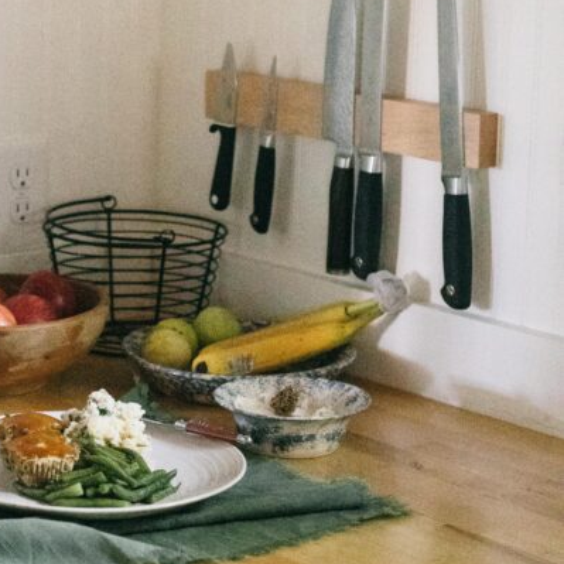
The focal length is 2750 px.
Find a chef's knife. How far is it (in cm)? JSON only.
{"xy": [451, 130], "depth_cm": 248.7}
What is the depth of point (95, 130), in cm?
285.7
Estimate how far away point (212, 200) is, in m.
2.790
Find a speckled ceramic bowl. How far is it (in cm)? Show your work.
Pixel: (205, 382)
Endpoints: (133, 371), (347, 365)
Apparent size = sqrt((347 - 133)^2 + (371 - 365)^2) = 214 px
Real size ≈ 19.9 cm
Depth = focal length * real size / apparent size = 2750 * 19.9 / 214 = 255.7 cm
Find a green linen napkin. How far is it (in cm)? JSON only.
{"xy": [71, 551], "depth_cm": 219.4}
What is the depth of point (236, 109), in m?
2.766
